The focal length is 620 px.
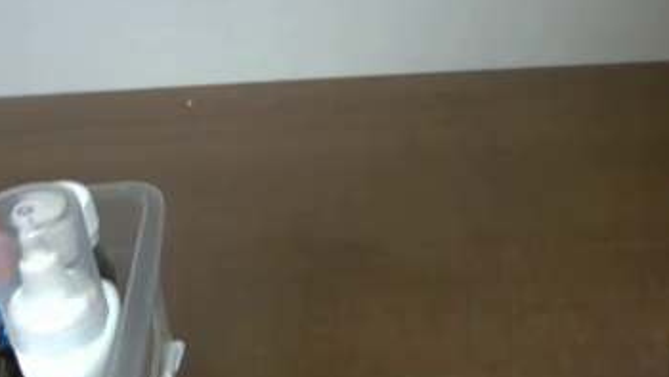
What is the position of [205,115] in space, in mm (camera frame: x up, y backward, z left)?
(66, -561, 118)

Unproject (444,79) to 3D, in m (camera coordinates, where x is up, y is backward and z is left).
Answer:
(0.108, -0.610, -0.108)

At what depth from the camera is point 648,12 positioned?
1.970 feet

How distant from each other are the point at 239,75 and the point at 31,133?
20.1 centimetres

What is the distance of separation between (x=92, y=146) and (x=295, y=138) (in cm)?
17.4

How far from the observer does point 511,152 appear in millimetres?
486

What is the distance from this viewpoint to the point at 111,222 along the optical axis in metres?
0.281

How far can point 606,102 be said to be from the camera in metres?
0.550

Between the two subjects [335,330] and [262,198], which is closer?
[335,330]

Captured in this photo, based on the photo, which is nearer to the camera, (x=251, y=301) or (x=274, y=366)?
(x=274, y=366)

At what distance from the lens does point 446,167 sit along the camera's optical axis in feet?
1.543

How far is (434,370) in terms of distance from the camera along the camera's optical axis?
1.026 feet

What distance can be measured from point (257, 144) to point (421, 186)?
0.145 m

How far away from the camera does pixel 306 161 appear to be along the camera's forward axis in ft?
1.598

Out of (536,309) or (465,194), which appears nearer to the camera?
(536,309)

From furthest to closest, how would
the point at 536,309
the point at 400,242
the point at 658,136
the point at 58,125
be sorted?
the point at 58,125 > the point at 658,136 > the point at 400,242 > the point at 536,309

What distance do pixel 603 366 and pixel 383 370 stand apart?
10.7 cm

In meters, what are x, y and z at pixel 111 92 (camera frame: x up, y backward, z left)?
(0.096, -0.617, 0.225)

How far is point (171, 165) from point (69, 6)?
21.2cm

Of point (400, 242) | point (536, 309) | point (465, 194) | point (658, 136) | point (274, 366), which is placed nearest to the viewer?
point (274, 366)

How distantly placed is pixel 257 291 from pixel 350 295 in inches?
2.15

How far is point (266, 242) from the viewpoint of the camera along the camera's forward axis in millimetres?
404

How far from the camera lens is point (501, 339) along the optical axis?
0.327 m
